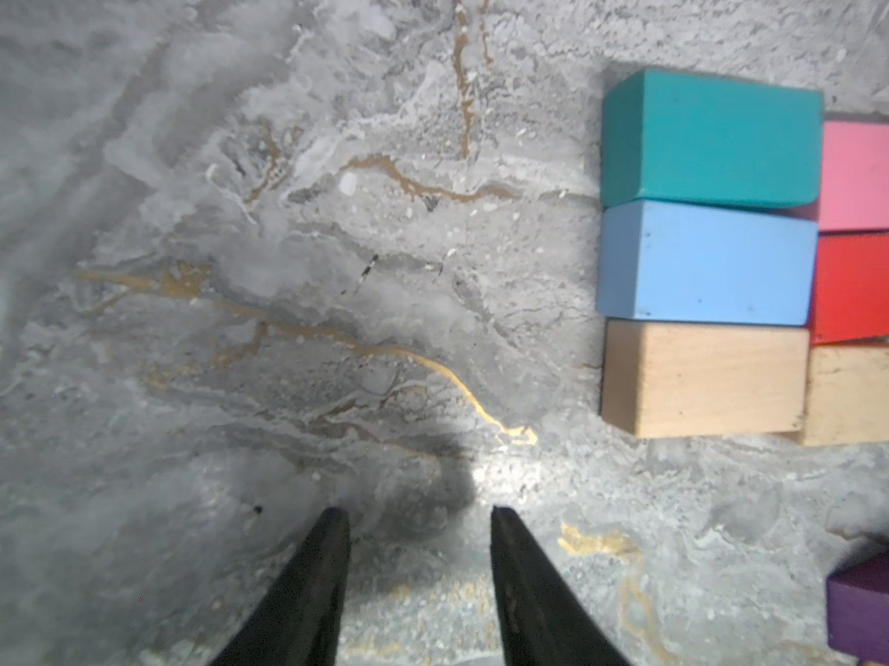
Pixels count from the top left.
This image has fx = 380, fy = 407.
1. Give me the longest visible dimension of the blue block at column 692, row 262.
6.2 centimeters
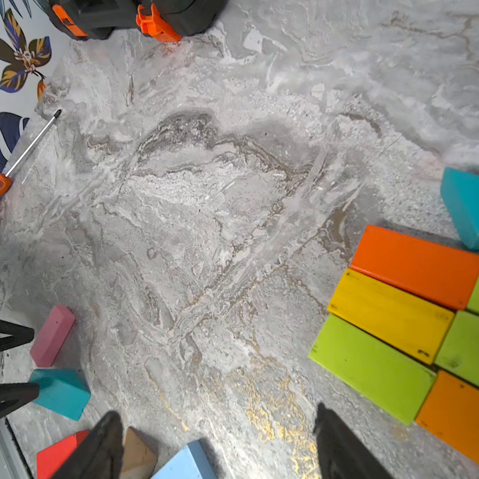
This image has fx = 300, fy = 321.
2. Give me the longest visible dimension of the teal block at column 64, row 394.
5.7 centimeters
